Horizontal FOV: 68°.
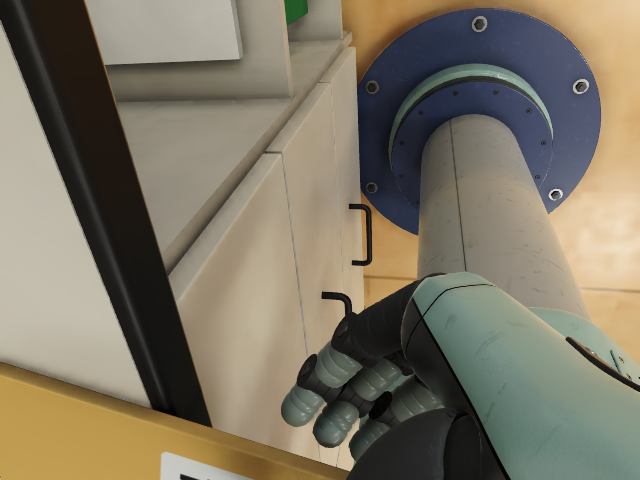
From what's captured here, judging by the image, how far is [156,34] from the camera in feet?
1.661

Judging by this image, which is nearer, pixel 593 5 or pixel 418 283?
pixel 418 283

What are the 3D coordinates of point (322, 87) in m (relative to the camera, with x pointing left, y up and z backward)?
(-0.003, 0.195, -0.607)

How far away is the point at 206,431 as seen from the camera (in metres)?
0.180

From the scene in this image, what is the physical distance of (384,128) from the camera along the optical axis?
0.960 m

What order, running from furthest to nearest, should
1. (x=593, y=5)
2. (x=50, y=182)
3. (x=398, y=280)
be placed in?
(x=398, y=280) → (x=593, y=5) → (x=50, y=182)

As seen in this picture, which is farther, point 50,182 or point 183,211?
point 183,211

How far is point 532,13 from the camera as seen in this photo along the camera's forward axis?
84.5 centimetres

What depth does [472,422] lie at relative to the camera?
0.093 meters

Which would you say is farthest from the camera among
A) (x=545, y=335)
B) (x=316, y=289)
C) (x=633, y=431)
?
(x=316, y=289)

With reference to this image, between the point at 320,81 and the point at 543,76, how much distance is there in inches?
18.26

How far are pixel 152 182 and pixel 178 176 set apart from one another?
19 mm

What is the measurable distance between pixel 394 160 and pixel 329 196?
0.289 metres

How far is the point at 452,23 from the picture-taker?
83.7cm

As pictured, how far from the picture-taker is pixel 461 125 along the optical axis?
78.6cm

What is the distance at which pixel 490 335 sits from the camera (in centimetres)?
10.2

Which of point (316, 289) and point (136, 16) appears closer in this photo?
point (136, 16)

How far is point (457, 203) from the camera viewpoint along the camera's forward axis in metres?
0.573

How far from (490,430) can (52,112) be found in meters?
0.127

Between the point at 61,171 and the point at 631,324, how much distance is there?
1.324 m

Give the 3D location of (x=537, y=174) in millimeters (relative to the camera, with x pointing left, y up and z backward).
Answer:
(-392, 118, -855)

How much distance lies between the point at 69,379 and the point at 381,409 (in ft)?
0.406

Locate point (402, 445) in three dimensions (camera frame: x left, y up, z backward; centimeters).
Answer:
(-1.7, -4.1, -9.5)
